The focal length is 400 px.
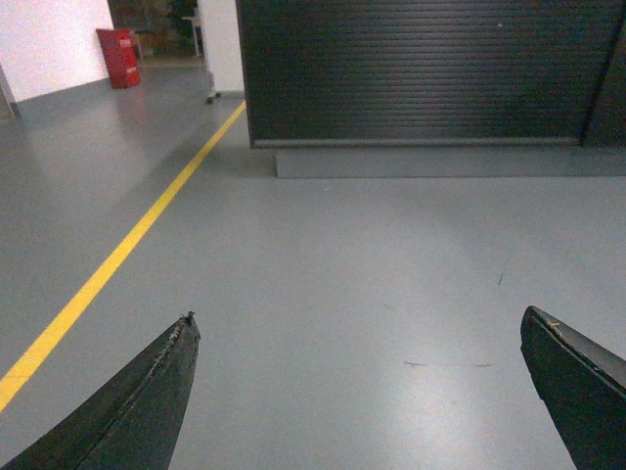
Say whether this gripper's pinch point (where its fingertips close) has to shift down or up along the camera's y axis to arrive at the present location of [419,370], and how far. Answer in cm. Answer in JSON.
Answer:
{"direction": "down", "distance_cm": 22.9}

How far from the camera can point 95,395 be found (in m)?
0.07

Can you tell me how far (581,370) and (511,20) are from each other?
5.389 ft

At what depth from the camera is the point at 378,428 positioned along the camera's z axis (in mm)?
690

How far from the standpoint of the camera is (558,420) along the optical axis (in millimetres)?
86

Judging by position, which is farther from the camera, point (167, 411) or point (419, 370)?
point (419, 370)

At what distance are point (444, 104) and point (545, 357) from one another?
5.180 feet

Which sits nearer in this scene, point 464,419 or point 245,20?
point 464,419

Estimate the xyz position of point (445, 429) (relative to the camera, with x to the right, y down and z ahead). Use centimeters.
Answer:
(21.5, 32.3, 68.2)

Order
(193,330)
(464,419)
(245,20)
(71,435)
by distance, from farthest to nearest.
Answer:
(245,20)
(464,419)
(193,330)
(71,435)

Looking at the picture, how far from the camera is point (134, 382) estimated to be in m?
0.07

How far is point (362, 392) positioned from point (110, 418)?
2.412ft

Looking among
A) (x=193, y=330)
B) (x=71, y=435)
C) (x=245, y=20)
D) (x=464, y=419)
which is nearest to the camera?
(x=71, y=435)

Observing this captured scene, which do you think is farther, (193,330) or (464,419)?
(464,419)

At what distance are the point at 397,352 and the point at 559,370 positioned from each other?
0.77 metres

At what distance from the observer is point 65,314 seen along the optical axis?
0.92m

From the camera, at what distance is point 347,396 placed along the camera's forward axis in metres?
0.74

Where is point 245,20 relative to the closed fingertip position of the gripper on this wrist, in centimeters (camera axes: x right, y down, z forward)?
(-28.6, -83.3, 131.1)

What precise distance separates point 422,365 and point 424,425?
12.8cm

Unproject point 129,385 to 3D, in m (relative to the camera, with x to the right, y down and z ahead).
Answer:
(-0.037, 0.027, 0.074)

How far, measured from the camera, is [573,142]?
156.7 centimetres

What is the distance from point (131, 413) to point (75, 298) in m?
1.08

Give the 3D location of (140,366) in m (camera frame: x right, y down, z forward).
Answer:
(-0.037, 0.025, 0.079)

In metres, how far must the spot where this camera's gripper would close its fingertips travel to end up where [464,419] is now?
0.71

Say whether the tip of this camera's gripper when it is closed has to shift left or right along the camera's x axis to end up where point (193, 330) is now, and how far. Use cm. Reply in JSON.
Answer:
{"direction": "left", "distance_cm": 4.1}

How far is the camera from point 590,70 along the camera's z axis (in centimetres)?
142.4

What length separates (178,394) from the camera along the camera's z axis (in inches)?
3.44
